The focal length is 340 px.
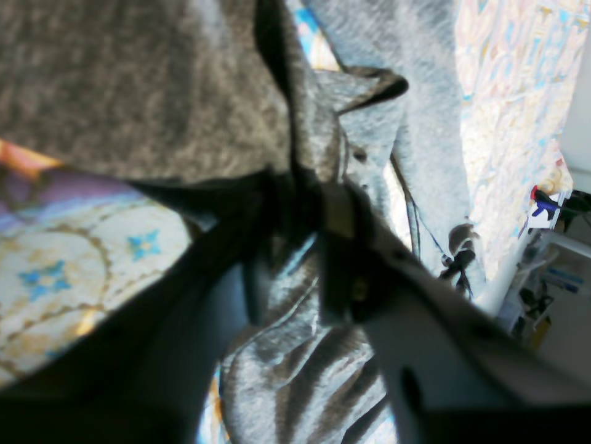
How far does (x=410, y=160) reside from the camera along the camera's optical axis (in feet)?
0.780

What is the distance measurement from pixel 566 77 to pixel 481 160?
36.0 centimetres

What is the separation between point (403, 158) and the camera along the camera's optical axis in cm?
22.8

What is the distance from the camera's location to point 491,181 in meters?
0.437

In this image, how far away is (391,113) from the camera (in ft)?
0.581

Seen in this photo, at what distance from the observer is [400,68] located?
19.0 cm

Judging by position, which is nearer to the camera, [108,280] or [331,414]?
[108,280]

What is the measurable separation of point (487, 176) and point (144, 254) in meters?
0.421

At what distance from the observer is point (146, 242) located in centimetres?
12.9

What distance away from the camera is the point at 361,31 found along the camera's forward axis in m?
0.160

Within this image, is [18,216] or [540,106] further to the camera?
[540,106]

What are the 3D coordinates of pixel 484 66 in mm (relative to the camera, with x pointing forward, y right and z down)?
(303, 175, -144)

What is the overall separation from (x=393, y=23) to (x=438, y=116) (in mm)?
101

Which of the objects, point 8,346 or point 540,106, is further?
point 540,106

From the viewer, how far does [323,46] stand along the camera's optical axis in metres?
0.156

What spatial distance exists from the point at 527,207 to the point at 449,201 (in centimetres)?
49.7

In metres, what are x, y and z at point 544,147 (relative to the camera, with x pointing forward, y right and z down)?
(0.627, 0.482, -0.144)

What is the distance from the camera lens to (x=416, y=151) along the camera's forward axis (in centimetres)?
24.4

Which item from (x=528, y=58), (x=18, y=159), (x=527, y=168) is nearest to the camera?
(x=18, y=159)

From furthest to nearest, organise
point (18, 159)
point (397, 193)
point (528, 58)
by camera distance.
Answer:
point (528, 58) → point (397, 193) → point (18, 159)

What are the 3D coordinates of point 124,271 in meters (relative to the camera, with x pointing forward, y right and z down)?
(0.127, -0.063, 0.018)

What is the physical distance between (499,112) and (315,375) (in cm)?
35.5

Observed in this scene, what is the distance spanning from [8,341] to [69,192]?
0.051 metres
